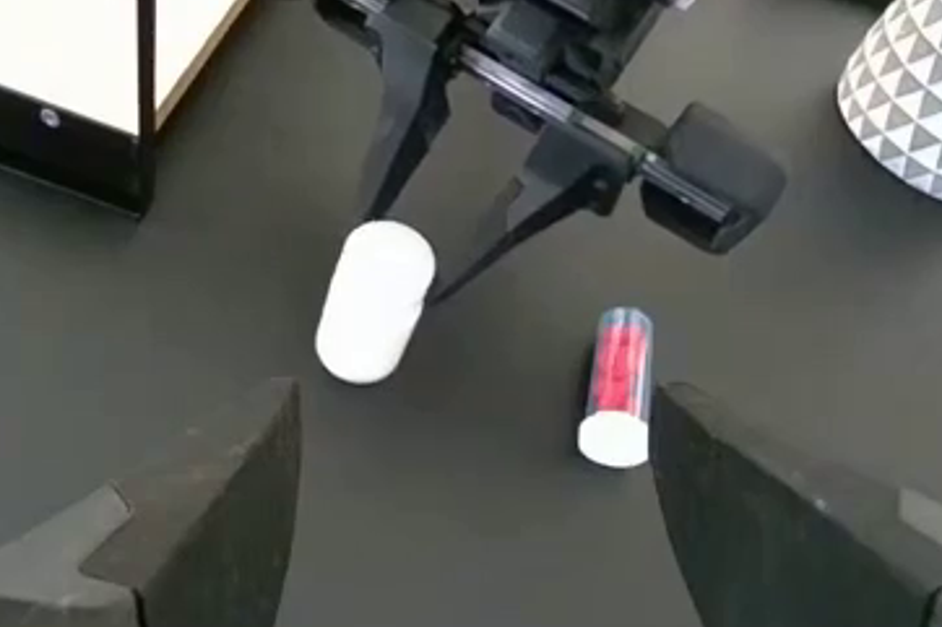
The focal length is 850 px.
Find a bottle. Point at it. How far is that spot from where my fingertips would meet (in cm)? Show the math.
Where the fingertips would meet: at (481, 415), depth ≈ 11.0 cm
Bottle: at (378, 300), depth ≈ 28.3 cm
Forward = object depth - fingertip depth = 28.3 - 11.0 = 17.3 cm
Right of the fingertips ≈ -1.8 cm
Down from the fingertips ≈ -0.8 cm
Distance = sqrt(forward^2 + right^2 + down^2) = sqrt(17.3^2 + (-1.8)^2 + (-0.8)^2) = 17.4 cm
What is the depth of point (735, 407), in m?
0.36
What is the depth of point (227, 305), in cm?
32.9
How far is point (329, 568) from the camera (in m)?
0.28
